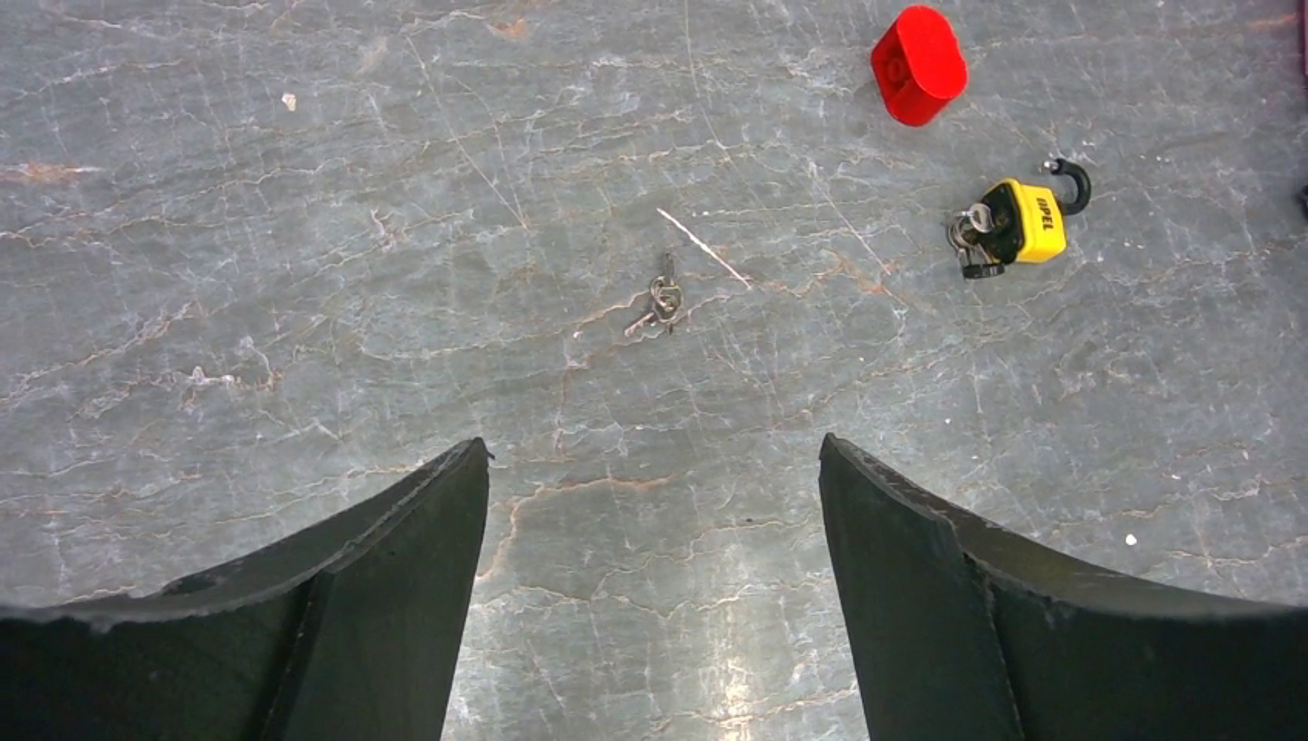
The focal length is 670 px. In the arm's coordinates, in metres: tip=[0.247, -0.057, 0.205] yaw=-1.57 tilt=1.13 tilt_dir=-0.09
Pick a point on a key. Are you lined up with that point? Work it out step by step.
Key: at (664, 297)
Spot straight below the gripper: (584, 503)
Gap right in the image ~ 0.040 m
Gap up in the image ~ 0.110 m
Image right, in the arm's axes = (cos(yaw), sin(yaw)) = (cos(-1.57), sin(-1.57)) = (0.001, -1.000)
Image up, in the arm's axes = (-sin(yaw), cos(yaw)) = (1.000, 0.001)
Move = gap right * image right + gap up * image up = 0.040 * (0.001, -1.000) + 0.110 * (1.000, 0.001) = (0.110, -0.040) m
New position = tip + move = (0.247, -0.057) + (0.110, -0.040) = (0.357, -0.097) m
Distance to move = sqrt(0.110**2 + (-0.040)**2) = 0.117 m
Lined up (within 0.02 m)? 0.117 >= 0.02, so no
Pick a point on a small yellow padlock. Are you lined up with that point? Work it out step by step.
Small yellow padlock: at (1026, 221)
Spot straight below the gripper: (584, 503)
Gap right in the image ~ 0.252 m
Gap up in the image ~ 0.162 m
Image right, in the arm's axes = (cos(yaw), sin(yaw)) = (cos(-1.57), sin(-1.57)) = (0.001, -1.000)
Image up, in the arm's axes = (-sin(yaw), cos(yaw)) = (1.000, 0.001)
Move = gap right * image right + gap up * image up = 0.252 * (0.001, -1.000) + 0.162 * (1.000, 0.001) = (0.162, -0.252) m
New position = tip + move = (0.247, -0.057) + (0.162, -0.252) = (0.409, -0.309) m
Distance to move = sqrt(0.162**2 + (-0.252)**2) = 0.300 m
Lined up (within 0.02 m)? 0.300 >= 0.02, so no
